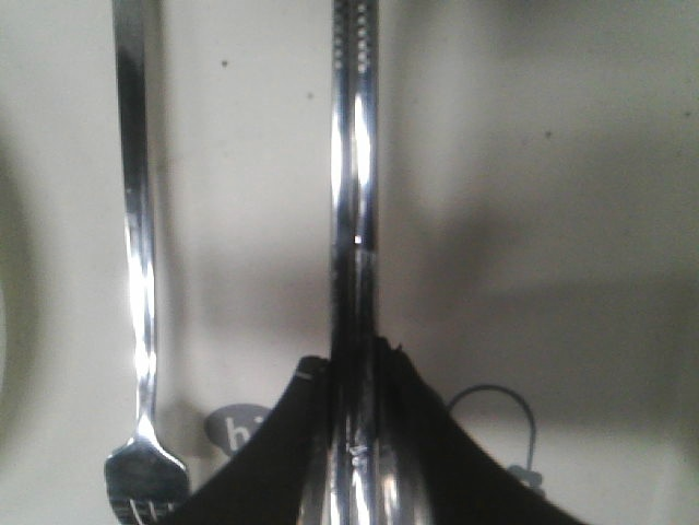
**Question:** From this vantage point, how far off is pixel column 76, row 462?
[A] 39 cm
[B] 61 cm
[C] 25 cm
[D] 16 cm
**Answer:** D

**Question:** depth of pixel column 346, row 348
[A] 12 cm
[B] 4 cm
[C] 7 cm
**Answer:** A

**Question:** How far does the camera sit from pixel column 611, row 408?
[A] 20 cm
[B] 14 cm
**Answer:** B

